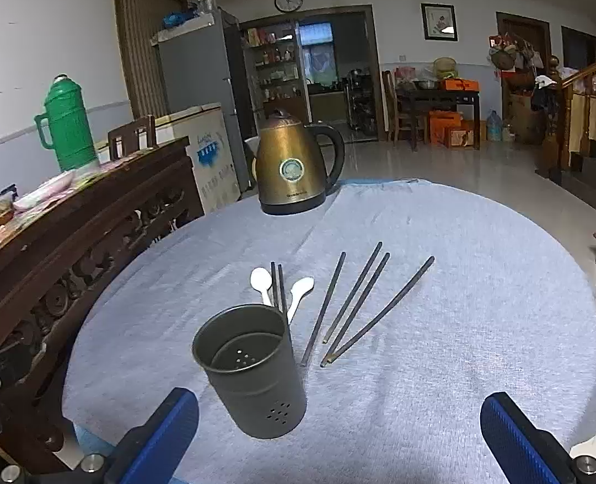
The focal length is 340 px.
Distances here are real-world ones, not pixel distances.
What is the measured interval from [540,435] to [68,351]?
682mm

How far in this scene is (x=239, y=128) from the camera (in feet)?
9.657

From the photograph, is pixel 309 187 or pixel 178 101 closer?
pixel 309 187

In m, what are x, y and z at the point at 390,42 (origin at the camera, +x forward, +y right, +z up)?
(3.972, 1.157, 2.799)

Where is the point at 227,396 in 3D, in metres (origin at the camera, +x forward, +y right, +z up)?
(0.250, -0.059, -0.122)

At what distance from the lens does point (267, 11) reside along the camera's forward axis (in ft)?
12.804

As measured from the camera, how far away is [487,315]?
1.195 ft

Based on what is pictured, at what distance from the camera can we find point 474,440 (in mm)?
226

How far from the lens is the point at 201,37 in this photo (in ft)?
8.444

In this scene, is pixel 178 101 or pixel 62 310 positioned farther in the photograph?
pixel 178 101

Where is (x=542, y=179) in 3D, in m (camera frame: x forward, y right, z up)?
(2.570, 2.268, 0.691)

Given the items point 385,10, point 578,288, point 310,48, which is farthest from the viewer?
point 310,48

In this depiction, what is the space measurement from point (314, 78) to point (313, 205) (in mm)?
4640

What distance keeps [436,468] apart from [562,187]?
318.5 cm

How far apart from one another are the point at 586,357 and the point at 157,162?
1026 millimetres

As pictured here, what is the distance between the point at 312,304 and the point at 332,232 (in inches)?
8.70

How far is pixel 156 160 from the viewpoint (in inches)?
35.12

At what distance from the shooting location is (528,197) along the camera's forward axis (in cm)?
222.1

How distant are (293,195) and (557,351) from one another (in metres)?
0.600

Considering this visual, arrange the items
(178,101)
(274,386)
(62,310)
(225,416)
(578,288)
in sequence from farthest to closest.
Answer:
(178,101)
(62,310)
(578,288)
(225,416)
(274,386)

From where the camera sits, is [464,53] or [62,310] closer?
[62,310]

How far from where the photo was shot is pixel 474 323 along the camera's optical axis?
357 millimetres

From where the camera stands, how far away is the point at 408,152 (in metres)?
3.777
